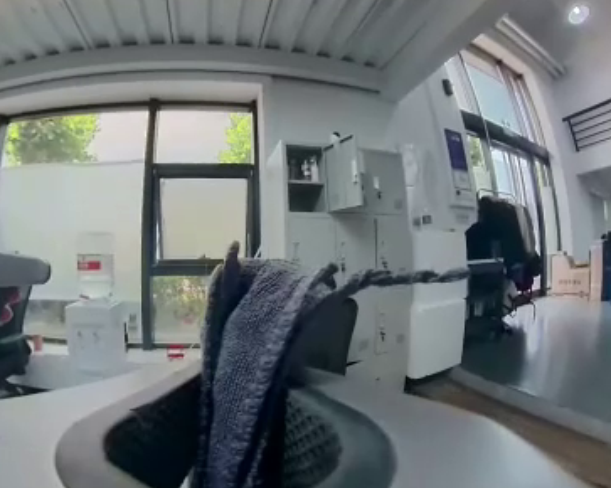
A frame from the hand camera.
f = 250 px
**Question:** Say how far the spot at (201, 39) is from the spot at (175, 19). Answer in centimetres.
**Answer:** About 29 centimeters.

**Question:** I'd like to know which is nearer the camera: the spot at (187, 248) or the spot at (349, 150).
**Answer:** The spot at (349, 150).

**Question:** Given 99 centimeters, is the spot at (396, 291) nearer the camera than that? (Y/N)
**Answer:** N.

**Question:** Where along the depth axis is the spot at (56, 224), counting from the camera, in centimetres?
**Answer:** About 156 centimeters.

